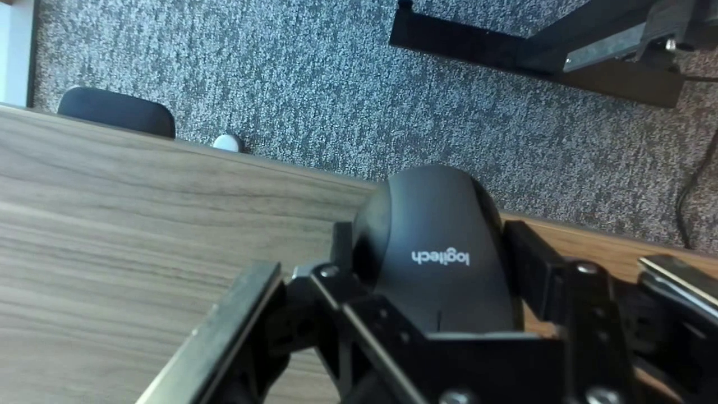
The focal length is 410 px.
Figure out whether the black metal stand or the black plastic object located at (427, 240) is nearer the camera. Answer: black plastic object
